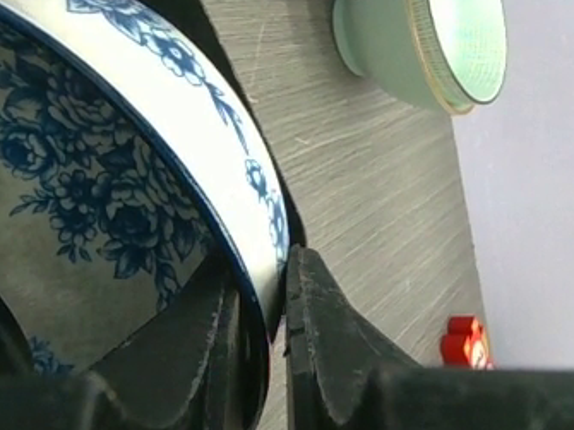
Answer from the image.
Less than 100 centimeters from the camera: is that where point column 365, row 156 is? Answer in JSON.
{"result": true}

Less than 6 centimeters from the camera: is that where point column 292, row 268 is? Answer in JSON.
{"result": false}

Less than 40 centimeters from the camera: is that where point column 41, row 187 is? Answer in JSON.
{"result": true}

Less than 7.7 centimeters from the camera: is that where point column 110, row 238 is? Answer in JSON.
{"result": false}

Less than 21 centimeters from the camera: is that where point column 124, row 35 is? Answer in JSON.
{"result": true}

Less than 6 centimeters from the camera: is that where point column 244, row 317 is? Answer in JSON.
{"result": false}

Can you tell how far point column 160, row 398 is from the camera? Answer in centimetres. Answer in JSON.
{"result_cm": 7.3}

